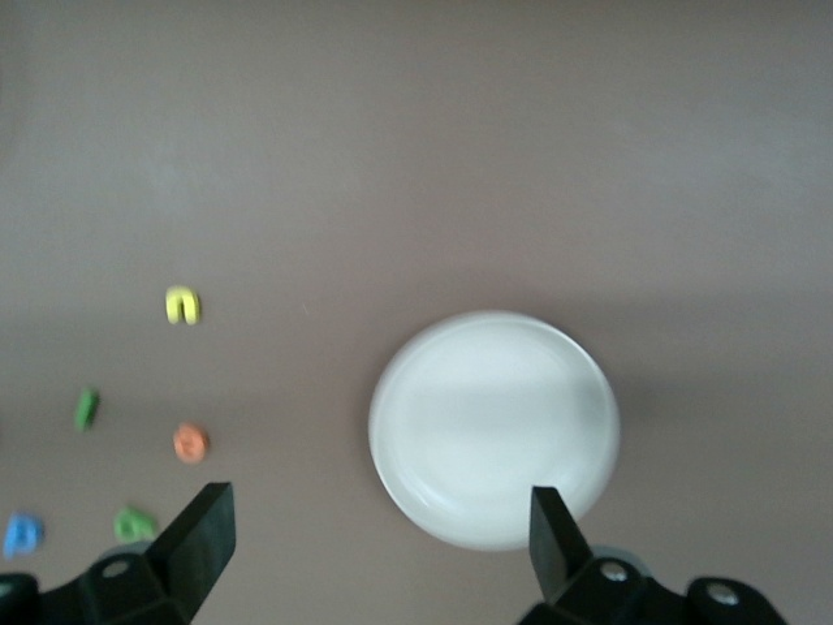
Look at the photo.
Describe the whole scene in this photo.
A round white plate rests on a plain grayish-brown surface, with several small colorful letter-like pieces scattered to its left. Two black gripper fingers reach in from the bottom edge of the view.
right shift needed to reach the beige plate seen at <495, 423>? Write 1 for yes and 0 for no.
1
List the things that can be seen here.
There is a white plate, five small colored pieces (yellow, green, orange, blue and another green), and two black gripper fingers.
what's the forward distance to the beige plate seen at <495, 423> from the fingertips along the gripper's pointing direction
25.4 centimetres
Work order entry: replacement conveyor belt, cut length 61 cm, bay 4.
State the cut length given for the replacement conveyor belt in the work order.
The cut length given is 61 cm.
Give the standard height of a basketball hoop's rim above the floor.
A standard basketball rim is 10 feet, or about 3.05 meters, above the floor.
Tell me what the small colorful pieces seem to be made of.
Probably plastic or foam.
